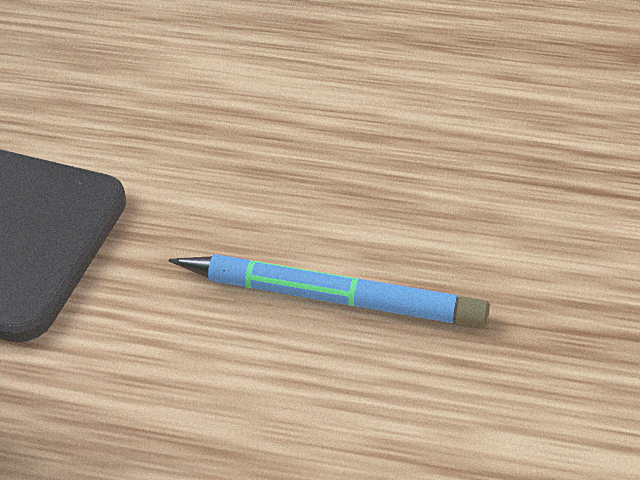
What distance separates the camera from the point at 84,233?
0.393m

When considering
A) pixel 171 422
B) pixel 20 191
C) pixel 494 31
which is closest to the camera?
pixel 171 422

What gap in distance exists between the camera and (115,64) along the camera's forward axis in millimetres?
466

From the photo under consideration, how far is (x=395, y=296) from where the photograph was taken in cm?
37.0

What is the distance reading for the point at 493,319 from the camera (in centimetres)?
37.3

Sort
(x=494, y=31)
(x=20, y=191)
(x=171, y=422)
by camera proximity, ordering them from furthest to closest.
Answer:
1. (x=494, y=31)
2. (x=20, y=191)
3. (x=171, y=422)

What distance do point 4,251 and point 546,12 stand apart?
24.2 centimetres

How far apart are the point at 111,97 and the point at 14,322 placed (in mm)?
119

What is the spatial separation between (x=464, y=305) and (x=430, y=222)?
1.81 inches

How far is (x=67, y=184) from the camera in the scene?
40.9 centimetres

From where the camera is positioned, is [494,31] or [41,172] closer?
[41,172]

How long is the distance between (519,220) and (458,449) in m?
0.096

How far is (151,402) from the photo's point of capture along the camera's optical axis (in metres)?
0.356

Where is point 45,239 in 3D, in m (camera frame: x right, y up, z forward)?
(-0.094, 0.000, 0.392)

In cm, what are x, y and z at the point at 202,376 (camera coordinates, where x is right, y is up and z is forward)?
(-3.7, -4.3, 36.2)

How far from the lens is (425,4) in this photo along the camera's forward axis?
48.6 centimetres

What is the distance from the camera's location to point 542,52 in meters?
0.463

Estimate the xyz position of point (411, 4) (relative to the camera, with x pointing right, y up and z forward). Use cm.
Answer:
(3.9, 10.0, 48.7)

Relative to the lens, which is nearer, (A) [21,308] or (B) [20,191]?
(A) [21,308]

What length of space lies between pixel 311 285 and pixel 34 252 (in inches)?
3.74

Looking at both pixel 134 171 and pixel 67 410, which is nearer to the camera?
pixel 67 410

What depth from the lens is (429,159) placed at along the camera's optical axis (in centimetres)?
42.4
